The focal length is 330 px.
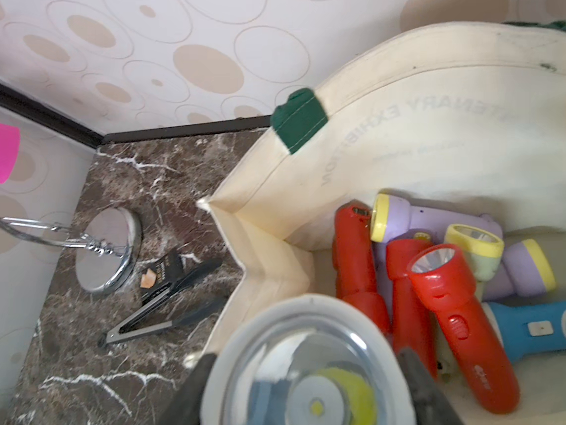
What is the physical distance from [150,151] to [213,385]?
2.136 ft

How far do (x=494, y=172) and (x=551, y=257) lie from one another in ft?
0.353

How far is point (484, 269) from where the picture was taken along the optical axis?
264mm

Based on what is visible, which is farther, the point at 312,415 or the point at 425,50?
the point at 425,50

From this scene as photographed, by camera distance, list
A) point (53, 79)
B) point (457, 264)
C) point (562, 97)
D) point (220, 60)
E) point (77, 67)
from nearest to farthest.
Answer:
point (562, 97) < point (457, 264) < point (220, 60) < point (77, 67) < point (53, 79)

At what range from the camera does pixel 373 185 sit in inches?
12.98

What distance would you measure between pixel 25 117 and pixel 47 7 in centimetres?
34.5

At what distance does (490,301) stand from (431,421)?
0.954 ft

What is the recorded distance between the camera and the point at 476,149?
26.5 cm

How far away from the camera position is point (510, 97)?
21.1cm

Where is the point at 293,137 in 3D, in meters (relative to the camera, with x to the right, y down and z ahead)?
(0.009, -0.052, 0.242)

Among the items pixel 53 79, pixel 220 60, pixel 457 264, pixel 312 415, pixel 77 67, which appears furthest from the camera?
pixel 53 79

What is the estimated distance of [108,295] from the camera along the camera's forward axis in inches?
24.11

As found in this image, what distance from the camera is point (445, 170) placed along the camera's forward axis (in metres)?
0.294

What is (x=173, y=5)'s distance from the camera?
1.256 ft

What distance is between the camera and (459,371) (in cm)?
28.5

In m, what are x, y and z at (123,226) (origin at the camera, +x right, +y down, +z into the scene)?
(-0.278, 0.020, 0.613)

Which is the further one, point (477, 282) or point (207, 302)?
point (207, 302)

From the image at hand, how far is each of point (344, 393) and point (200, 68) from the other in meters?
0.496

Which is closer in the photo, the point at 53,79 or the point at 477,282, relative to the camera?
the point at 477,282

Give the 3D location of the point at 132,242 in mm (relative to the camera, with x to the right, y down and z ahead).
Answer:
(-254, 44, 597)

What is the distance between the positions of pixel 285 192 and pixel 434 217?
14.8cm

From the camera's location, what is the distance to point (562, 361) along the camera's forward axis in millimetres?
269
